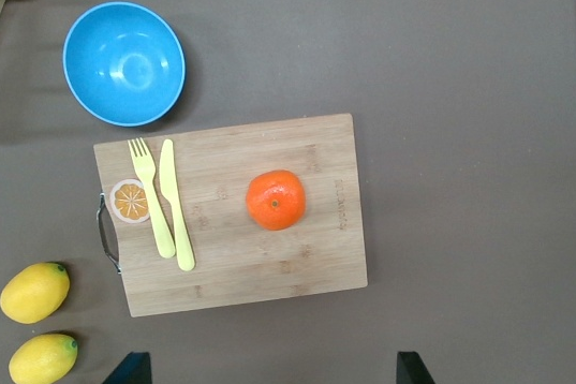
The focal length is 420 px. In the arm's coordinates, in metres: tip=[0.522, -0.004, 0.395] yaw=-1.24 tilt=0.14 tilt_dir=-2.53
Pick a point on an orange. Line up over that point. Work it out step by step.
Orange: at (275, 196)
Where the gripper would land: (281, 193)
Gap right in the picture ≈ -0.007 m
Gap up in the picture ≈ -0.004 m
Picture right, in the arm's axes = (cos(yaw), sin(yaw)) = (cos(-1.24), sin(-1.24)) = (0.325, -0.946)
Picture up, in the arm's axes = (-sin(yaw), cos(yaw)) = (0.946, 0.325)
Move = gap right · picture right + gap up · picture up = -0.007 · (0.325, -0.946) + (-0.004) · (0.946, 0.325) = (-0.006, 0.005) m
Target = tip + move = (0.522, -0.004) + (-0.006, 0.005) = (0.516, 0.001) m
Length of the move = √((-0.006)² + 0.005²) = 0.008 m
Lined up before moving (within 0.02 m)? 0.008 < 0.02, so yes
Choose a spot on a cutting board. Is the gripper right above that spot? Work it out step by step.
Cutting board: at (247, 263)
Where the gripper would land: (281, 193)
Gap right in the picture ≈ -0.049 m
Gap up in the picture ≈ -0.105 m
Picture right, in the arm's axes = (cos(yaw), sin(yaw)) = (cos(-1.24), sin(-1.24)) = (0.325, -0.946)
Picture up, in the arm's axes = (-sin(yaw), cos(yaw)) = (0.946, 0.325)
Move = gap right · picture right + gap up · picture up = -0.049 · (0.325, -0.946) + (-0.105) · (0.946, 0.325) = (-0.115, 0.012) m
Target = tip + move = (0.522, -0.004) + (-0.115, 0.012) = (0.407, 0.008) m
Length of the move = √((-0.115)² + 0.012²) = 0.116 m
Lined up (within 0.02 m)? 0.116 ≥ 0.02, so no
